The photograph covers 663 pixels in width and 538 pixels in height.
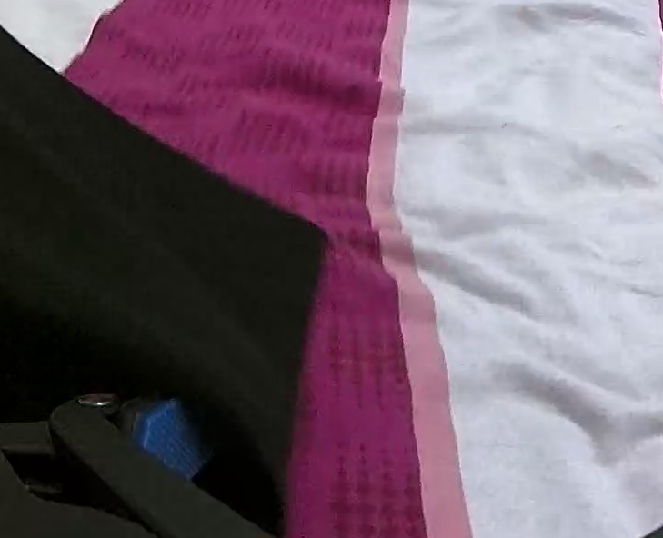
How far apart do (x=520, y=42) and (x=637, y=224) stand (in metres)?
0.171

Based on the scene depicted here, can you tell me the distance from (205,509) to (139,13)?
15.90 inches

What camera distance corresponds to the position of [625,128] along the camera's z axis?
1.234 feet

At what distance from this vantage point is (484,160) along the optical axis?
0.333 meters

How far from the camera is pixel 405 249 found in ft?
0.912

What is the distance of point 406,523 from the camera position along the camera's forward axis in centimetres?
18.6

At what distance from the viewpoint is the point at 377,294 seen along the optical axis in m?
0.256

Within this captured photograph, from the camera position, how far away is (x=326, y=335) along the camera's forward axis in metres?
0.238

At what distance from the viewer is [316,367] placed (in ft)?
0.743

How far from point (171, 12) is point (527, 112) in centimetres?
23.6

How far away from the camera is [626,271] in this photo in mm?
284

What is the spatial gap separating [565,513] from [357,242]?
137mm

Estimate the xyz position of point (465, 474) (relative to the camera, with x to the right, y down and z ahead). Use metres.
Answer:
(0.039, 0.064, 0.201)

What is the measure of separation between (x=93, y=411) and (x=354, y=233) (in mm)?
200

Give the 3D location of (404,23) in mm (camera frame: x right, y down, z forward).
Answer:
(47, -167, 442)

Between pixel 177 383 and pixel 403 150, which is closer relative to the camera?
pixel 177 383

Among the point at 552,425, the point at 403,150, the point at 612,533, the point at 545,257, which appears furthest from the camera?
the point at 403,150

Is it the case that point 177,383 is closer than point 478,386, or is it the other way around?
point 177,383

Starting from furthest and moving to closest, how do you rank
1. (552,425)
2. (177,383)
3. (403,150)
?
(403,150), (552,425), (177,383)

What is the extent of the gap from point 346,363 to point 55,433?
150 mm

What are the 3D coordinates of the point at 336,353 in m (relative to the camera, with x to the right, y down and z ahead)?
(0.001, 0.029, 0.233)

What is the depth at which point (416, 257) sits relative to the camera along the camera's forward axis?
0.900 ft

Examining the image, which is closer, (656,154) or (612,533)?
(612,533)
